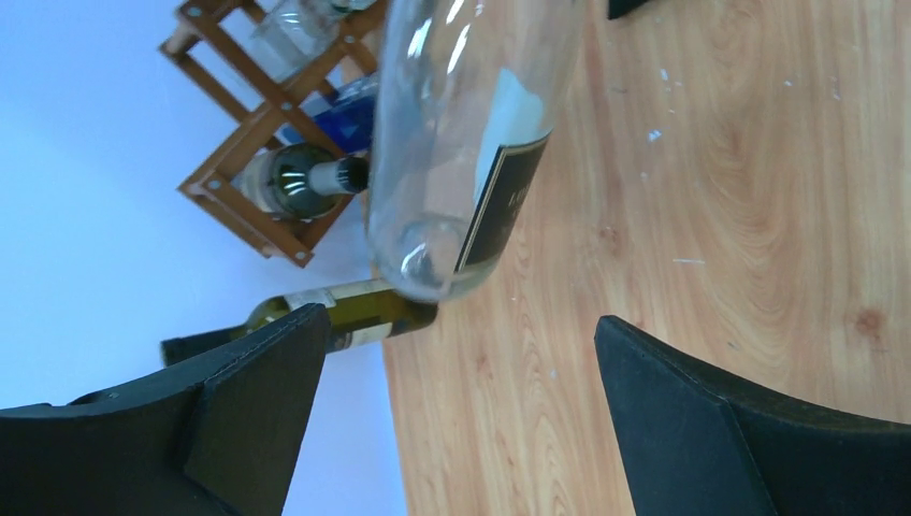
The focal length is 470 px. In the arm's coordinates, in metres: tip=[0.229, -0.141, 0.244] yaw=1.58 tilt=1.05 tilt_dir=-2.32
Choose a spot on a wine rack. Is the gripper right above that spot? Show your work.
Wine rack: at (276, 237)
Spot straight below the gripper: (763, 242)
Gap right in the picture ≈ -0.358 m
Gap up in the picture ≈ -0.032 m
Picture right, in the arm's axes = (cos(yaw), sin(yaw)) = (cos(1.58), sin(1.58)) = (-0.009, 1.000)
Picture up, in the arm's axes = (-sin(yaw), cos(yaw)) = (-1.000, -0.009)
Move = gap right × picture right + gap up × picture up = -0.358 × (-0.009, 1.000) + (-0.032) × (-1.000, -0.009) = (0.035, -0.358) m
New position = tip + move = (0.229, -0.141) + (0.035, -0.358) = (0.264, -0.499) m
Distance to move = √(0.035² + (-0.358)²) = 0.360 m
Lined up (within 0.02 m)? 0.360 ≥ 0.02, so no
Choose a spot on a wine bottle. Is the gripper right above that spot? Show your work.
Wine bottle: at (295, 183)
Spot straight below the gripper: (763, 242)
Gap right in the picture ≈ -0.329 m
Gap up in the picture ≈ 0.022 m
Picture right, in the arm's axes = (cos(yaw), sin(yaw)) = (cos(1.58), sin(1.58)) = (-0.009, 1.000)
Picture up, in the arm's axes = (-sin(yaw), cos(yaw)) = (-1.000, -0.009)
Move = gap right × picture right + gap up × picture up = -0.329 × (-0.009, 1.000) + 0.022 × (-1.000, -0.009) = (-0.019, -0.329) m
New position = tip + move = (0.229, -0.141) + (-0.019, -0.329) = (0.210, -0.470) m
Distance to move = √((-0.019)² + (-0.329)²) = 0.330 m
Lined up (within 0.02 m)? 0.330 ≥ 0.02, so no
